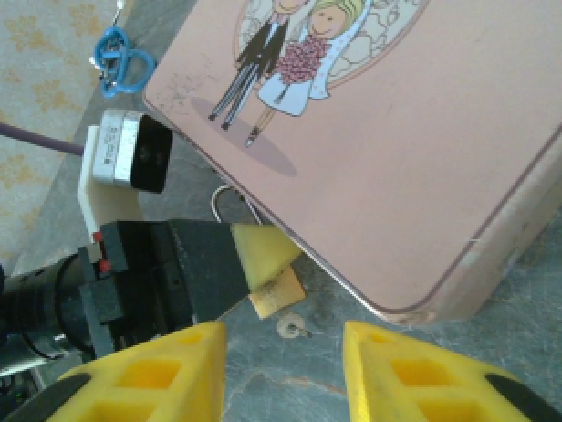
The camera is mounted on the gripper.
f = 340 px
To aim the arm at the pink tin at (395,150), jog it 39 mm to the right and 38 mm up.
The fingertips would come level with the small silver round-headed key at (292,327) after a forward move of 94 mm.
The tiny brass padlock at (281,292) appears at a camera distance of 190 mm.
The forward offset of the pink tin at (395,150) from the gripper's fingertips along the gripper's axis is 50 mm.
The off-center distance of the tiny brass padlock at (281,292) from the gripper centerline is 2 mm to the left.
